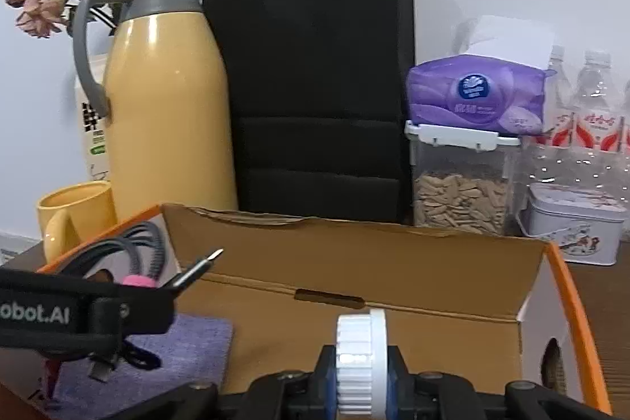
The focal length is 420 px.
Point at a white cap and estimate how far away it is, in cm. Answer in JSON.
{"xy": [360, 334], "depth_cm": 12.0}
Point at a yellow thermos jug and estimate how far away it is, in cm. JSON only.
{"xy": [161, 96], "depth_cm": 33.8}
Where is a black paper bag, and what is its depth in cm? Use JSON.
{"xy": [313, 29], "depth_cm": 40.8}
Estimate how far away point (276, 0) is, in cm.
40.7
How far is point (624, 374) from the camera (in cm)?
24.6
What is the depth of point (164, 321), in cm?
15.2
